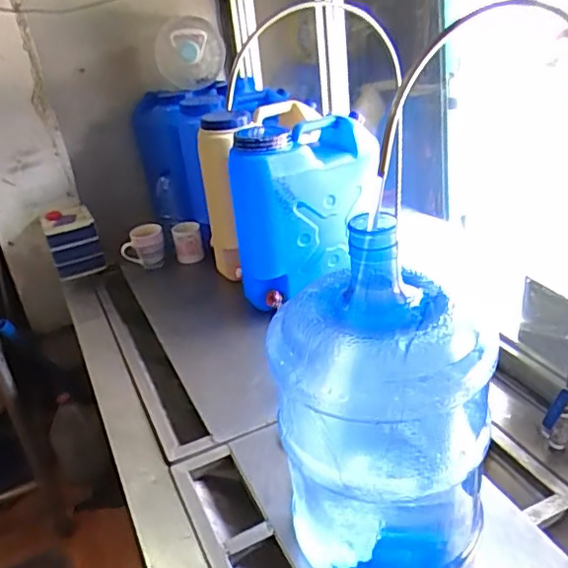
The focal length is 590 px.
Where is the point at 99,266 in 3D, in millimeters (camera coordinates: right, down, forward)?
(-506, -47, 1600)

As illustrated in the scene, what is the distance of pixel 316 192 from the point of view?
3.970ft

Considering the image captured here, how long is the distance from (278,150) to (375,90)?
54.7cm

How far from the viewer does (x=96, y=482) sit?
170.3cm

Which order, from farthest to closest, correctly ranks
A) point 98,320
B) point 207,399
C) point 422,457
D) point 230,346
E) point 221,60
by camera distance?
point 221,60 > point 98,320 > point 230,346 > point 207,399 > point 422,457

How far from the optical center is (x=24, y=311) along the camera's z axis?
1.706 m

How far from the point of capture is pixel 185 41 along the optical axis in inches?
58.05

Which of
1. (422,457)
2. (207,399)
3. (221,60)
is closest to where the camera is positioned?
(422,457)

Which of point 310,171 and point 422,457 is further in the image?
point 310,171

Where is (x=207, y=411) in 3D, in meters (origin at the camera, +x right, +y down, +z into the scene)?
(-0.148, 0.247, 1.130)

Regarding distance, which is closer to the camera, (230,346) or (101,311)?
(230,346)

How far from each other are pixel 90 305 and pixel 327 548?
0.961 meters

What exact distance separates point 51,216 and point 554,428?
1362 mm

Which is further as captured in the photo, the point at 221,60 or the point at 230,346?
the point at 221,60

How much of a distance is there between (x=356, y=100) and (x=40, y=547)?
59.41 inches

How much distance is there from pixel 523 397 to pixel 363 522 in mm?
552

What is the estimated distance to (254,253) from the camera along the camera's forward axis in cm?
134.3

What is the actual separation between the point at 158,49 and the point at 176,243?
51.4 centimetres

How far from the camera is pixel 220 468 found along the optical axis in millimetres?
1035

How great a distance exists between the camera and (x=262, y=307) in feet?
4.419

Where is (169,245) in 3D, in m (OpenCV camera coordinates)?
(-0.312, -0.106, 1.590)

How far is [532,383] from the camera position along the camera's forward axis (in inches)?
41.86

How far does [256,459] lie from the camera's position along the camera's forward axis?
0.987 metres
